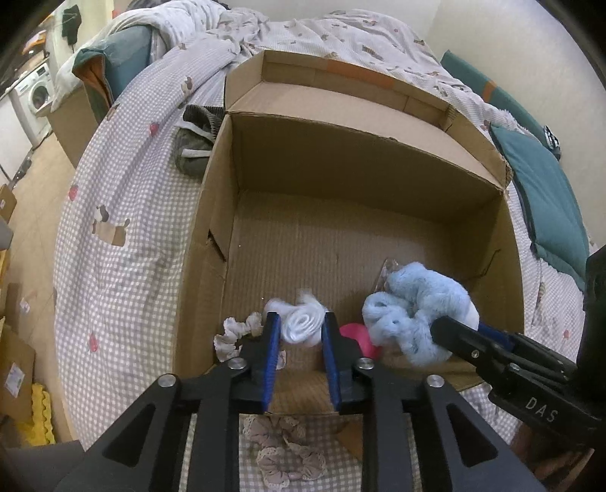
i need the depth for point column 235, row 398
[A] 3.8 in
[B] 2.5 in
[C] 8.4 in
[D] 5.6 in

B

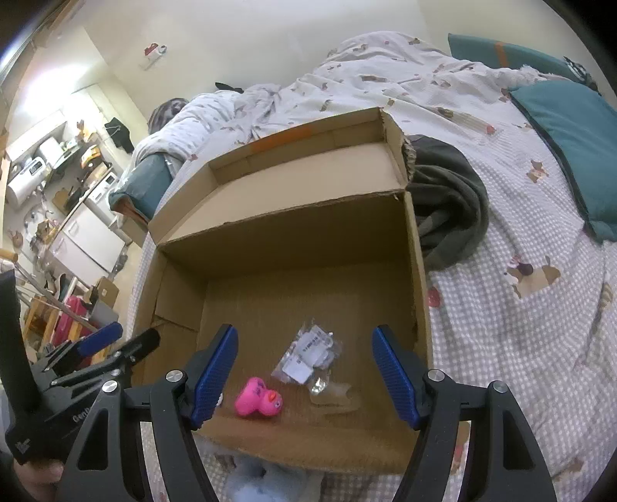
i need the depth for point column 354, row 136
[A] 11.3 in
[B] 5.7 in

A

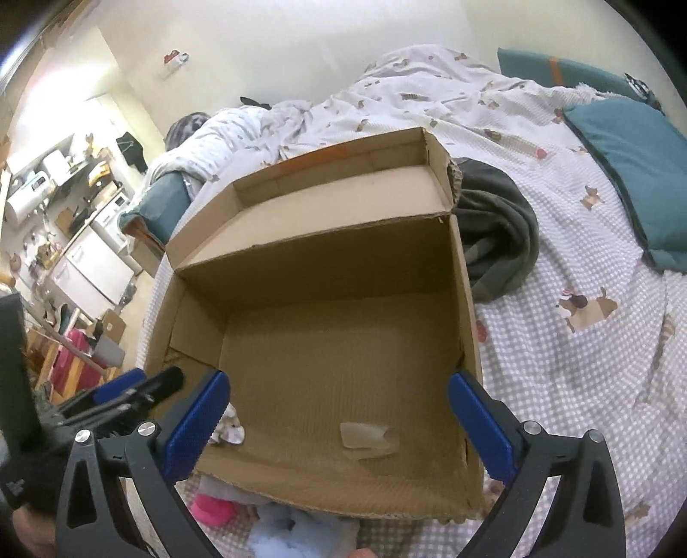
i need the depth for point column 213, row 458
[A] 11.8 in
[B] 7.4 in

B

